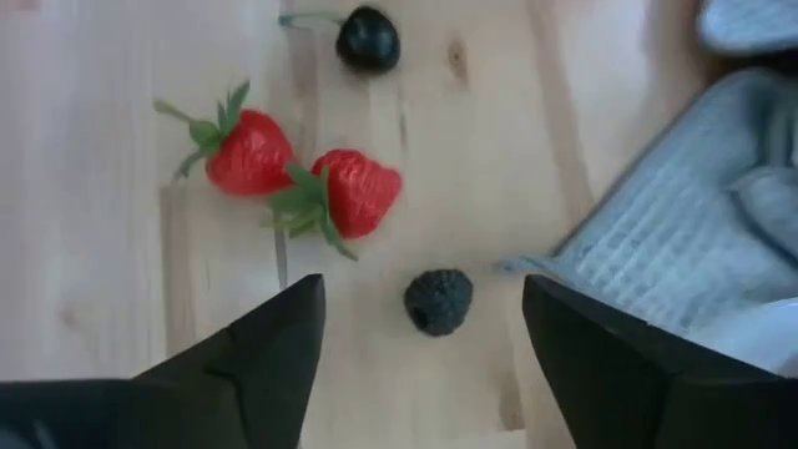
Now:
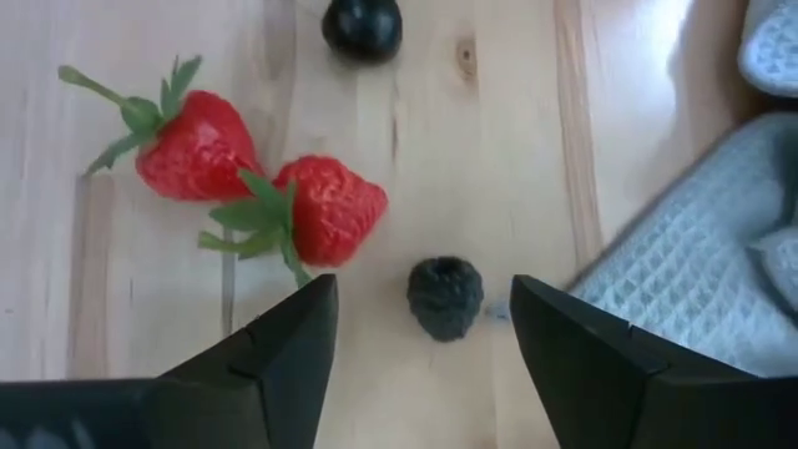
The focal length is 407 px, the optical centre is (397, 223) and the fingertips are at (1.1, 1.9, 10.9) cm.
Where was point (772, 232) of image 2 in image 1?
[746, 173]
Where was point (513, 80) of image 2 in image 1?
[499, 73]
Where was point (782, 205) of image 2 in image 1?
[755, 150]
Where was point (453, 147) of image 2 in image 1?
[453, 133]
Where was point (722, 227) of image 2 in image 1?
[702, 175]
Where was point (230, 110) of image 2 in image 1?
[271, 122]
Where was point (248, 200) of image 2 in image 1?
[292, 187]
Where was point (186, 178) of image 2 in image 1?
[244, 177]
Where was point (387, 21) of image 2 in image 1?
[387, 37]
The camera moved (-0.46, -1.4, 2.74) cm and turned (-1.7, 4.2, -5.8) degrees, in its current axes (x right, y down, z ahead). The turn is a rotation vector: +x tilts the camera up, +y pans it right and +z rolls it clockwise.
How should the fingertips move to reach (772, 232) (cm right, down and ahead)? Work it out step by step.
In image 1: (746, 173)
Lens distortion: small
Without the rotation = (746, 173) rotated by (1.7, -4.2, 5.8) degrees = (702, 196)
Parallax in x = 702 - 772 = -70 px
Pixels from centre = 702 - 397 = 305 px
Depth = (focal length * move right - pixels from centre * move ahead) / parallax = (407 * (-0.46) - 305 * 2.74) / (-70) = (-187.22 - 835.7) / (-70) = -1022.92 / (-70) = 14.6 cm
Right of the camera ≈ 13.7 cm
Down from the camera ≈ 0.3 cm
From the fingertips = (right, down, depth) - fingertips = (13.7, 0.3, 14.6) - (1.1, 1.9, 10.9) = (12.6, -1.6, 3.7) cm
Is that point where the fingertips would close? no
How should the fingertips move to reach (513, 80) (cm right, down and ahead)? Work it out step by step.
In image 1: (499, 73)
Lens distortion: small
Without the rotation = (499, 73) rotated by (1.7, -4.2, 5.8) degrees = (484, 71)
Parallax in x = 484 - 513 = -29 px
Pixels from centre = 484 - 397 = 87 px
Depth = (focal length * move right - pixels from centre * move ahead) / parallax = (407 * (-0.46) - 87 * 2.74) / (-29) = (-187.22 - 238.38) / (-29) = -425.6 / (-29) = 14.7 cm
Right of the camera = (x - centre x) * depth / focal length = (513 - 397) * 14.7 / 407 = 4.2 cm
Down from the camera = (y - centre y) * depth / focal length = (80 - 223) * 14.7 / 407 = -5.2 cm
From the fingertips = (right, down, depth) - fingertips = (4.2, -5.2, 14.7) - (1.1, 1.9, 10.9) = (3.1, -7.1, 3.8) cm
Is that point where the fingertips would close? no
